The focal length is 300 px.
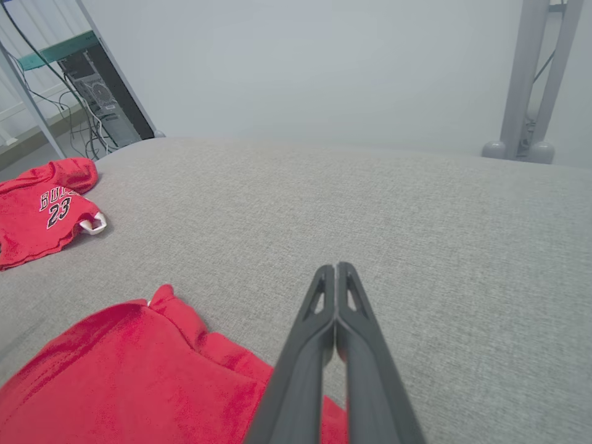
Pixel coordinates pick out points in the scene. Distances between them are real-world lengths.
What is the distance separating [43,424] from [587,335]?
0.280 metres

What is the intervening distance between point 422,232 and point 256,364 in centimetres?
14.4

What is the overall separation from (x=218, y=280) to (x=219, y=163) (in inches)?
8.51

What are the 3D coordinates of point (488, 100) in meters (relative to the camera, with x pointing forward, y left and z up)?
(0.478, -0.325, 0.206)

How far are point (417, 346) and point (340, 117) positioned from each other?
576 mm

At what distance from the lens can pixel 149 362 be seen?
0.553 ft

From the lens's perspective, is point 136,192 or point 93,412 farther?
point 136,192

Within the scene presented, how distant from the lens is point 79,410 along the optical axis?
160 millimetres

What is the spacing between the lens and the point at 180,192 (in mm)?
364

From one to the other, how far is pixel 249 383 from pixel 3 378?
0.205m

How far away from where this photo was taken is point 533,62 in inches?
16.24

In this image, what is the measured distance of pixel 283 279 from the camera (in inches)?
8.66

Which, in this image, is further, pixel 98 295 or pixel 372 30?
pixel 372 30

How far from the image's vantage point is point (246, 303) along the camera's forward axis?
21.4 centimetres

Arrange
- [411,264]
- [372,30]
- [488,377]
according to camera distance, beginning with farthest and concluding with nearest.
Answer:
[372,30] → [411,264] → [488,377]

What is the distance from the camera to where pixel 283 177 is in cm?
33.8

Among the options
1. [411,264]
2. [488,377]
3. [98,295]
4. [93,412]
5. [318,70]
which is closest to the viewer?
[488,377]

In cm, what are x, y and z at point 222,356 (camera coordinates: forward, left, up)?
(17.6, 4.1, -7.6)

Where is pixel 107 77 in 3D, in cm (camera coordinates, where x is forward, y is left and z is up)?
(125.7, 73.6, 56.8)

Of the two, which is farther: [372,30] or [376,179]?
[372,30]

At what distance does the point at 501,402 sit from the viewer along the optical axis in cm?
12.8

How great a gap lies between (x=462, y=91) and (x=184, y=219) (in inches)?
19.11

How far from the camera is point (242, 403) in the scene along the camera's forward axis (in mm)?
146
